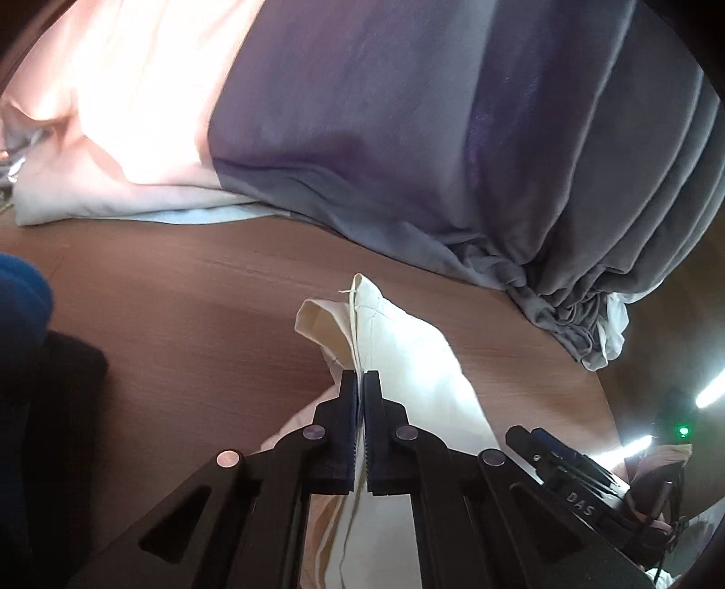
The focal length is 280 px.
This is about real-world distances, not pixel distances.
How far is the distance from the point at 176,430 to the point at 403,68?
1.038 feet

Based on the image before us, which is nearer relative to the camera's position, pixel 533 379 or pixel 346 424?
pixel 346 424

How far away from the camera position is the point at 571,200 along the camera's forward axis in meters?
0.275

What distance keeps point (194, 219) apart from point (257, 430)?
236 millimetres

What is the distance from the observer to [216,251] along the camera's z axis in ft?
0.832

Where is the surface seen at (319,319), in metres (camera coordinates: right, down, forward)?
(-0.026, 0.010, 0.167)

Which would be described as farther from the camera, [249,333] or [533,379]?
[533,379]

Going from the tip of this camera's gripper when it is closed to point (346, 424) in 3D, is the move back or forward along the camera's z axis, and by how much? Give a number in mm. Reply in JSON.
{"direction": "back", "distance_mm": 45}

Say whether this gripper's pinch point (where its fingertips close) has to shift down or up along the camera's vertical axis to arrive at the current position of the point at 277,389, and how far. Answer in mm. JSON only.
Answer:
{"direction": "down", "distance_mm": 31}

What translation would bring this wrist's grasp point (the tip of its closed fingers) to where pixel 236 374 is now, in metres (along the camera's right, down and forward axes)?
(-0.095, 0.020, 0.060)

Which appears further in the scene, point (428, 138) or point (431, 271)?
point (431, 271)

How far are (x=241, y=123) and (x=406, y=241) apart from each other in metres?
0.251

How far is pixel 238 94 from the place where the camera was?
0.659ft

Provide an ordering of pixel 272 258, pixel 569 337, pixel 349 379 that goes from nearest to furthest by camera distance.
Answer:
pixel 349 379 → pixel 272 258 → pixel 569 337

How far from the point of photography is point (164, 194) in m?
0.237

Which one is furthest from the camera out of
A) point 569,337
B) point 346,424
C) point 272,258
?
point 569,337

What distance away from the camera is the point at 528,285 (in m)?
0.430

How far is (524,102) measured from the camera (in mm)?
220

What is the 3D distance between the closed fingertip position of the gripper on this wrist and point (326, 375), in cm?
10.0

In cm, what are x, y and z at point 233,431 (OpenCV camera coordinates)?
(-8.9, 8.9, 16.3)

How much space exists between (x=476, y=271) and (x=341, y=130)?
29.1cm

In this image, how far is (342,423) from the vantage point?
0.087 metres

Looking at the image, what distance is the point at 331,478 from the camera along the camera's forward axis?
6.5cm

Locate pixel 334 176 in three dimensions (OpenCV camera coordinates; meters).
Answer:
(-0.033, -0.151, 0.306)

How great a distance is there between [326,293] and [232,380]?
0.429 feet

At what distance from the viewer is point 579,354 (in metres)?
0.428

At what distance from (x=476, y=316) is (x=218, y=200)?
36.4 centimetres
